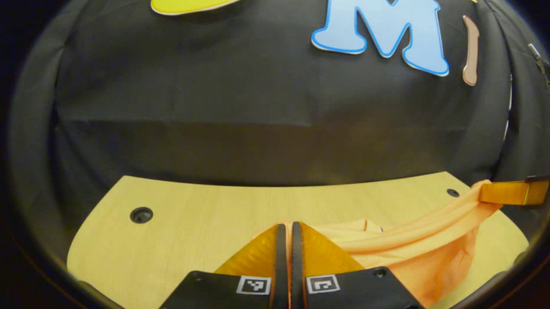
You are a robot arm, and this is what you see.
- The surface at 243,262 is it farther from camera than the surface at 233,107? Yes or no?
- No
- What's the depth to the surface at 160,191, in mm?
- Its depth is about 391 mm.
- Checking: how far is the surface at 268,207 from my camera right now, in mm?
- I'd estimate 392 mm.
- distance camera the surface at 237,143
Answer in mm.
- The depth is 408 mm.
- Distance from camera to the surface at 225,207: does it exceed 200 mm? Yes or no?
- Yes
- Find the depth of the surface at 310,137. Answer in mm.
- I'd say 414 mm.
